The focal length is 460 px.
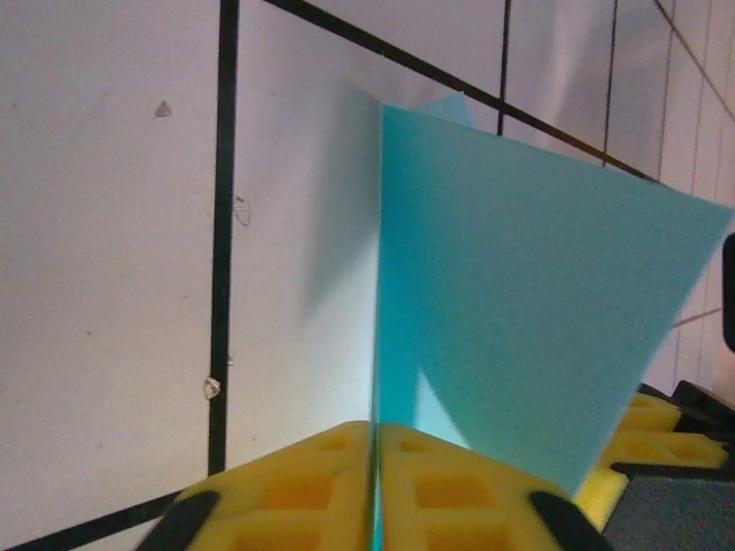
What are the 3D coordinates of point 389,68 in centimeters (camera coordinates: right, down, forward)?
(0.6, -5.4, 11.6)

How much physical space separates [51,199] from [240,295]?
36 mm

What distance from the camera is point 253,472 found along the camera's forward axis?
7.0 centimetres

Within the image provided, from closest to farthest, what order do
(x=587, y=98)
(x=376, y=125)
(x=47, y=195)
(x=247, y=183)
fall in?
(x=47, y=195) < (x=247, y=183) < (x=376, y=125) < (x=587, y=98)

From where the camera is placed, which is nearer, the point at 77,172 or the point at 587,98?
the point at 77,172

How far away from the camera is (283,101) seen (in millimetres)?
95

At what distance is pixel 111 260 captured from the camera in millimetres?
75

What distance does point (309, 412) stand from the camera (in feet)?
0.349

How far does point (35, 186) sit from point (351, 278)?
66 millimetres

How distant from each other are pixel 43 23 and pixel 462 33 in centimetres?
10.9

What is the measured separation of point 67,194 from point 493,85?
0.424ft

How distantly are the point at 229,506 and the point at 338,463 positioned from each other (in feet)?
0.060

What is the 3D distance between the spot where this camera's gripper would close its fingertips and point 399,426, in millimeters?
10

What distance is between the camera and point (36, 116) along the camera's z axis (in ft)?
0.217

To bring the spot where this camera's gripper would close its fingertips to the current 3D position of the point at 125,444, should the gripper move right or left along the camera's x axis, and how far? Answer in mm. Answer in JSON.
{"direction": "left", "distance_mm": 43}

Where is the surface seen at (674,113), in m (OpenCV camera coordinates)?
(0.212, -0.113, 0.308)

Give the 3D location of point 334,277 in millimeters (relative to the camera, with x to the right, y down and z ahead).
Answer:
(-7, 0, 109)

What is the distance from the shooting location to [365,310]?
117 mm

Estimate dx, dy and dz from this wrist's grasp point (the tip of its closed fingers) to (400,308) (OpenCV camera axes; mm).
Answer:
(8, -26, 32)

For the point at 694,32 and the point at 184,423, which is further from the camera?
the point at 694,32

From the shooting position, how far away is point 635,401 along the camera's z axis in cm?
15.2

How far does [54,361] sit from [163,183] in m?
0.034

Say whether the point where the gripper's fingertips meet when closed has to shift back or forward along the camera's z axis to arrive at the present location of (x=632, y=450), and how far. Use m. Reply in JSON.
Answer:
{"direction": "forward", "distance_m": 0.029}

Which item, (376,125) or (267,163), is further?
(376,125)

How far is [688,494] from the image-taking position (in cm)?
10.8

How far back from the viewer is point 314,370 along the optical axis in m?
0.107

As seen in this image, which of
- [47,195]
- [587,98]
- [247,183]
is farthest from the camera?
[587,98]
